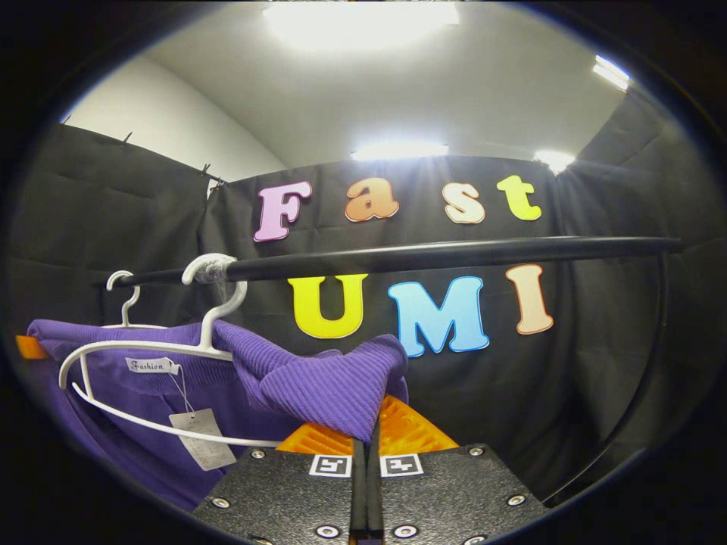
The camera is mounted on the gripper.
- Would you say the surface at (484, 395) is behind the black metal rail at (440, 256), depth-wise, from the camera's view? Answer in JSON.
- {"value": true}
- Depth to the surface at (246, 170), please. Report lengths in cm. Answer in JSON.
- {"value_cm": 217.0}
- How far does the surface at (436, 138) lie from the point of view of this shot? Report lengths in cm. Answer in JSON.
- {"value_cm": 278.0}
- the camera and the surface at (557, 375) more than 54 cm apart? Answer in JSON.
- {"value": true}
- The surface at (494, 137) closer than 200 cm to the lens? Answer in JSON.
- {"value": false}
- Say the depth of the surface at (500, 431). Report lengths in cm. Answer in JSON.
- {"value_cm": 70.5}
